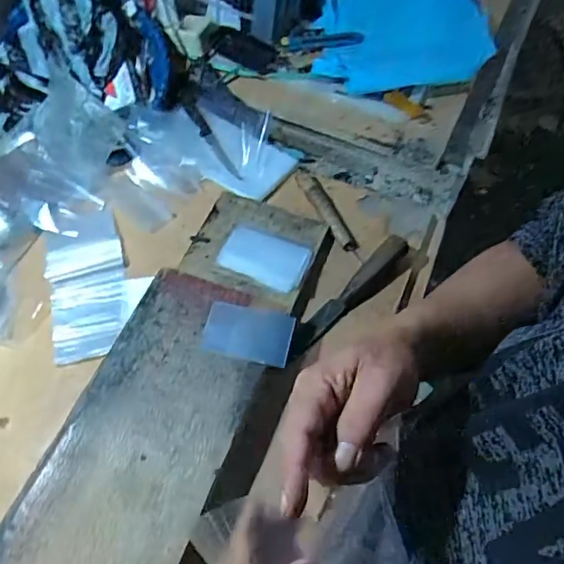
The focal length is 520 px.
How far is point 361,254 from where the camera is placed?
0.72 m

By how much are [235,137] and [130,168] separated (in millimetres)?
172

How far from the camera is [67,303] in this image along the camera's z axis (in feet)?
2.26

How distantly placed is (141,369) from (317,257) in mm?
271

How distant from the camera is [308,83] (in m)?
0.85

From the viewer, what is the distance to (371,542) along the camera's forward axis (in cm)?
36.5

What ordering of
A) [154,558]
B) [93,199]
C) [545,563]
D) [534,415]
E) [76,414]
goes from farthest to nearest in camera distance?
[93,199] > [76,414] > [154,558] > [534,415] > [545,563]

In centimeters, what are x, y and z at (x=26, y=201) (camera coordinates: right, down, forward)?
(-36.0, -11.2, 73.1)

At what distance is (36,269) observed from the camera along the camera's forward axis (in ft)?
2.33

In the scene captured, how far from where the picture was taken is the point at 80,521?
0.48 metres

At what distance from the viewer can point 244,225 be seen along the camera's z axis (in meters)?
0.72

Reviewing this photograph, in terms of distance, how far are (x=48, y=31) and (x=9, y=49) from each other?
6.1 centimetres

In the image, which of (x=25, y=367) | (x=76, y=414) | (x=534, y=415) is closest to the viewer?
(x=534, y=415)

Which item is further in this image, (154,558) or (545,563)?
(154,558)

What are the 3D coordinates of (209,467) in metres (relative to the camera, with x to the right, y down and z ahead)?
(-0.075, 0.191, 0.520)

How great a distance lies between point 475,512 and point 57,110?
0.75 meters

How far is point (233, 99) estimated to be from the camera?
2.787ft

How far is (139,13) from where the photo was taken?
2.755ft

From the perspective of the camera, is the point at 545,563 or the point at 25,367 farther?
the point at 25,367

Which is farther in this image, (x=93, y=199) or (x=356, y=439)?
(x=93, y=199)

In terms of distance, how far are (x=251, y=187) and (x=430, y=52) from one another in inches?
18.78

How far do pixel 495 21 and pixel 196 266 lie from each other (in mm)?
789

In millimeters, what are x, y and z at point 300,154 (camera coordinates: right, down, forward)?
(28, -200, 851)
